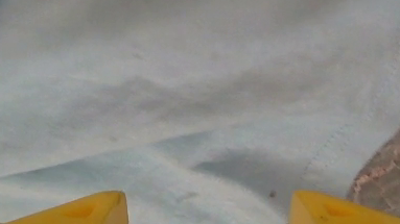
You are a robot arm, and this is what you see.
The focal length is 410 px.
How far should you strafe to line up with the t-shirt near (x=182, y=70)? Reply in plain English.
It comes to 9 mm left.
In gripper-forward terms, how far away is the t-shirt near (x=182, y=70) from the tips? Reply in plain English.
The t-shirt near (x=182, y=70) is 59 mm ahead.
